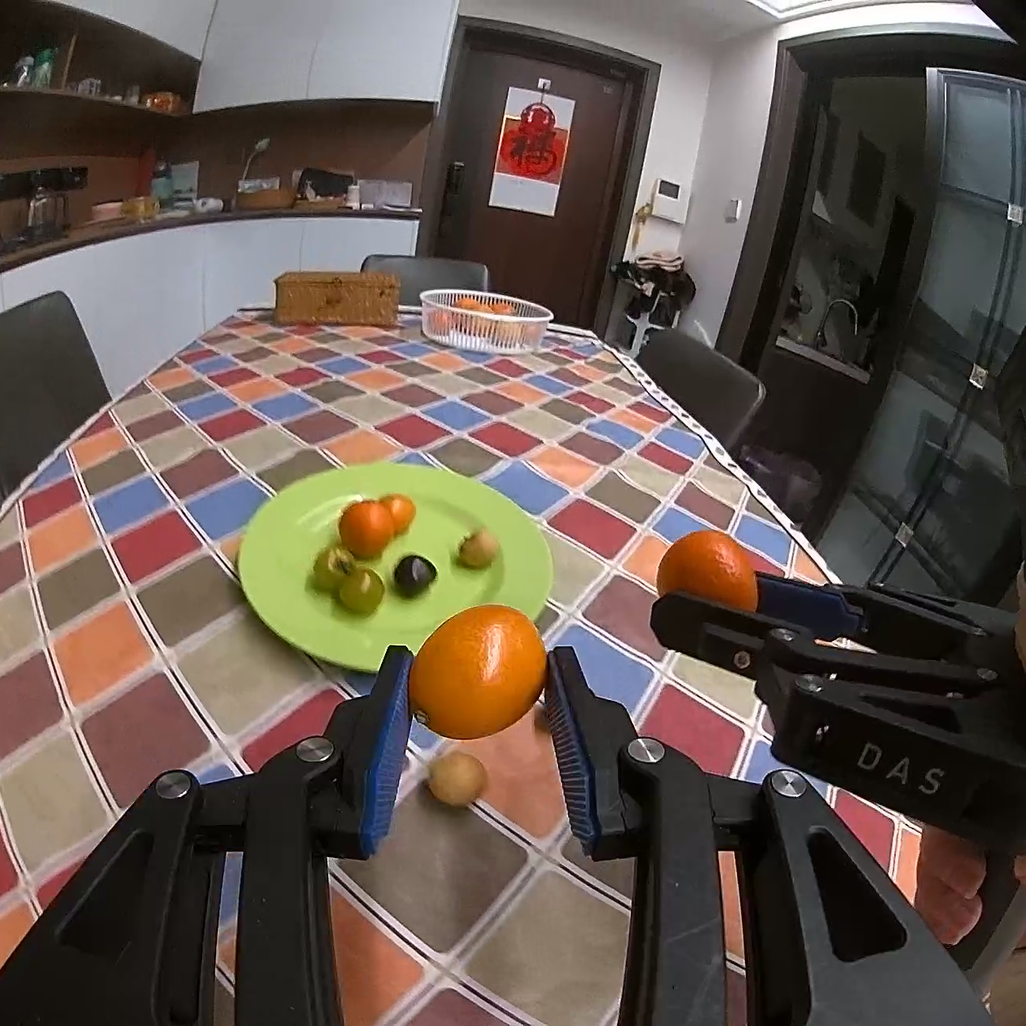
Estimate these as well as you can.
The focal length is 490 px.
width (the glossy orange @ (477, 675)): 3 cm
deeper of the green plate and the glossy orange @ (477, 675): The green plate
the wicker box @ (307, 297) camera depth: 84 cm
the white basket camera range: 79 cm
